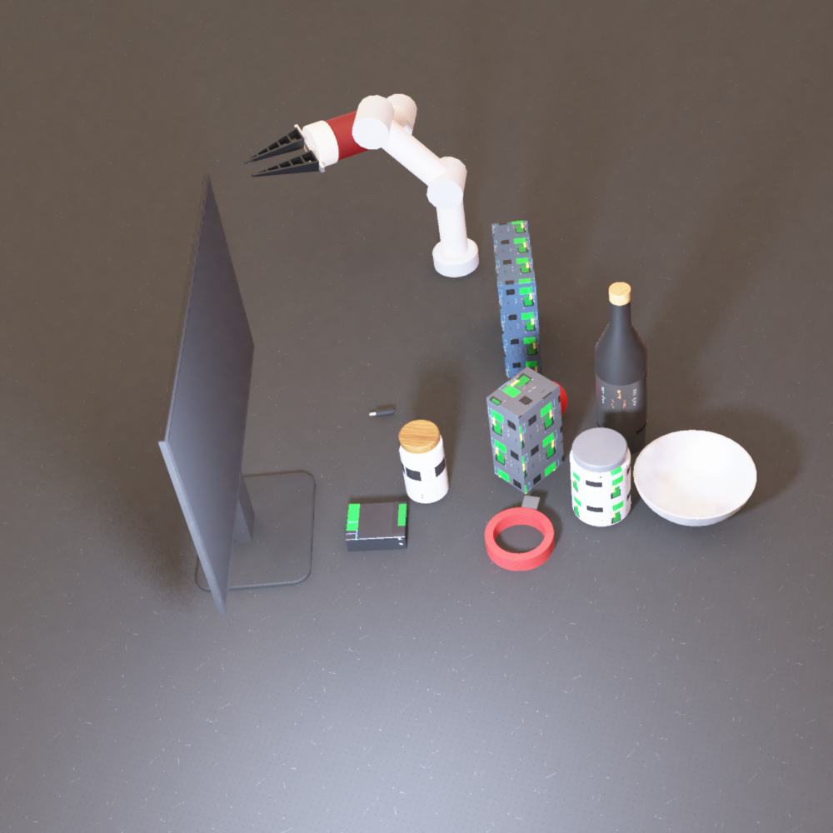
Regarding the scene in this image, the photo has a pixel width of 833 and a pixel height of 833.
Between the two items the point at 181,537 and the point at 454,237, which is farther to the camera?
the point at 454,237

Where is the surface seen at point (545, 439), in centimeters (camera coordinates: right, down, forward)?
(19.1, 3.4, 203.5)

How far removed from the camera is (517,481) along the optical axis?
206.6 centimetres

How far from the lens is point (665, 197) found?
2.554 meters

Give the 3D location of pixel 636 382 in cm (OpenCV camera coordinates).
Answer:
(32.2, -4.9, 200.2)

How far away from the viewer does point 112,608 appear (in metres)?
2.005

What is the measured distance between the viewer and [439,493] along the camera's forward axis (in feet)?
6.783

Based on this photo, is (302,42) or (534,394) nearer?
(534,394)

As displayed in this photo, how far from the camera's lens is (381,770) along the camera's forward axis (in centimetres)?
176.2

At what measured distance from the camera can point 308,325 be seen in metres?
2.411

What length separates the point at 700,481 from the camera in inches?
80.44

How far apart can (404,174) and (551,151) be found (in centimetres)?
29.5

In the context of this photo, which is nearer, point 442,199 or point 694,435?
point 694,435

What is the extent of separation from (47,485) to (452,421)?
2.168 feet

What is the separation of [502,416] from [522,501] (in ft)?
0.499

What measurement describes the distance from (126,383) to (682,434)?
954 millimetres

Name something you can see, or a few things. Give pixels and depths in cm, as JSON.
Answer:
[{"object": "box", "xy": [516, 296], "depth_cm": 213.4}]

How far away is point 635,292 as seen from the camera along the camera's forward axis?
2372mm
